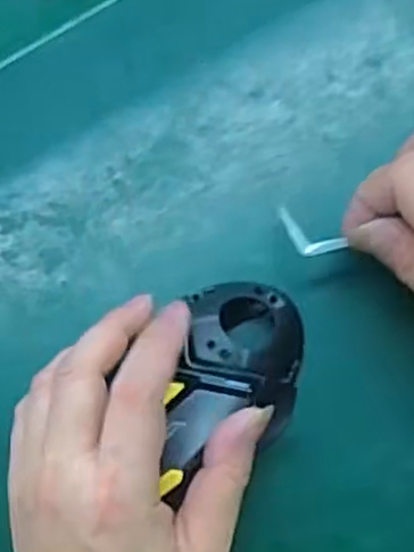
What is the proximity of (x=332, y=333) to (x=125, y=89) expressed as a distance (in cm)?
15.6

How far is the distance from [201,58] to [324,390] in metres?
0.170

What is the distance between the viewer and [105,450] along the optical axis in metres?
0.296

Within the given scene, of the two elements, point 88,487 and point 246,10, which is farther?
point 246,10

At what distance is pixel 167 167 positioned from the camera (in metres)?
0.389

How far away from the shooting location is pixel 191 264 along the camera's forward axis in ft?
1.237

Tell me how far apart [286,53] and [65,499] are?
234 mm

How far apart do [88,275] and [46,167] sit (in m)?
0.060

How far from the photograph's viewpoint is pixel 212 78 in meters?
0.398

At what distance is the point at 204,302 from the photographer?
34.6cm

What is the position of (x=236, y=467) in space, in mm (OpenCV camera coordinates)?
(12, 79, 318)

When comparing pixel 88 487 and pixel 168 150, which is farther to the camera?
pixel 168 150

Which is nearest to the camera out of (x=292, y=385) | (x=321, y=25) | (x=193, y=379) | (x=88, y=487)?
(x=88, y=487)

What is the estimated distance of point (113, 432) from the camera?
0.296 metres

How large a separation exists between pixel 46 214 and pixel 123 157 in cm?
4.6

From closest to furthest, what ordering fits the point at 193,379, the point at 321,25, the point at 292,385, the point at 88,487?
the point at 88,487
the point at 193,379
the point at 292,385
the point at 321,25

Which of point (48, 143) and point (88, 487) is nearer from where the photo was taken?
point (88, 487)

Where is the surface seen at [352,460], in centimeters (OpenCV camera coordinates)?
(6.6, 8.5, 36.1)

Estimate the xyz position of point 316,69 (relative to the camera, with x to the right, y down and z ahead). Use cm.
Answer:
(5.0, -9.5, 39.6)

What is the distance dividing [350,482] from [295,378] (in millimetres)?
54

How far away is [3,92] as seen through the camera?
399mm

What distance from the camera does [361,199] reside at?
0.338 m

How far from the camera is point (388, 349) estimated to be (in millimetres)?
369
